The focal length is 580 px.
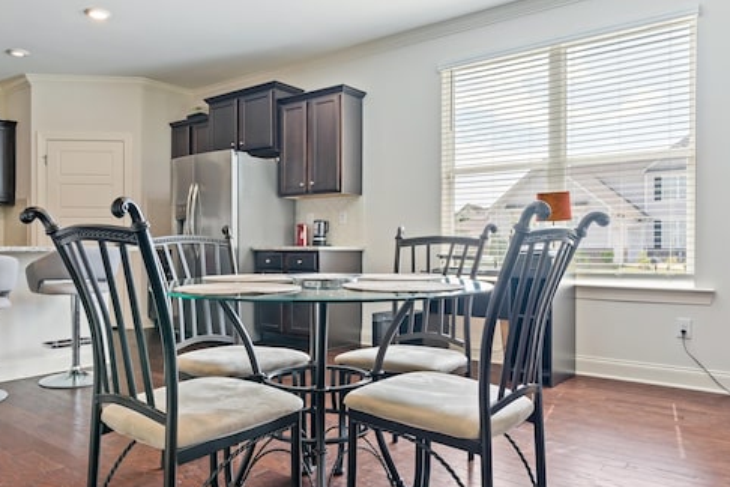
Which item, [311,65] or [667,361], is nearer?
[667,361]

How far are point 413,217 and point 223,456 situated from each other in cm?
297

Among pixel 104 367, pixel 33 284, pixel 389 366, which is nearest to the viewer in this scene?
pixel 104 367

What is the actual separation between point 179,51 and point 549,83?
326 cm

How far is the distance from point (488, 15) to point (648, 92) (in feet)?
4.30

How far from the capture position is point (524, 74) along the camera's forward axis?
14.4ft

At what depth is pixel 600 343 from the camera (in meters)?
4.03

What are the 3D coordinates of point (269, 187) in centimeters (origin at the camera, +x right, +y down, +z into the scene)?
(-90, -53, 532)

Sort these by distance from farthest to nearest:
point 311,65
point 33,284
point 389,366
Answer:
point 311,65
point 33,284
point 389,366

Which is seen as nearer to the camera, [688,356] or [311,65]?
[688,356]

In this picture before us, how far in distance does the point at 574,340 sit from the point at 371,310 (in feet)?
5.43

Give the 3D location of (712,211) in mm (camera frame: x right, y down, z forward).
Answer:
(2108, -196, 3664)

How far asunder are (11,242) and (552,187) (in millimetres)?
5686

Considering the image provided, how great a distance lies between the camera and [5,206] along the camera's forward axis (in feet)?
20.5

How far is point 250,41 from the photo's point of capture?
16.4 feet

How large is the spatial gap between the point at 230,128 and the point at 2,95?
9.67ft

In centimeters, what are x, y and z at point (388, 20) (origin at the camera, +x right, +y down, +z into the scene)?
(18, -177, 461)

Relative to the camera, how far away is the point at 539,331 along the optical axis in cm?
170

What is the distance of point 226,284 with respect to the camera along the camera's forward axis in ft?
6.53

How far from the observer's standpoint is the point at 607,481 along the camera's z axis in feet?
7.26

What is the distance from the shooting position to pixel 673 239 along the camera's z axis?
3.83 meters

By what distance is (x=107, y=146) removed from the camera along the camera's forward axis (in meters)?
6.01

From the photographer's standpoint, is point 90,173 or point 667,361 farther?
point 90,173
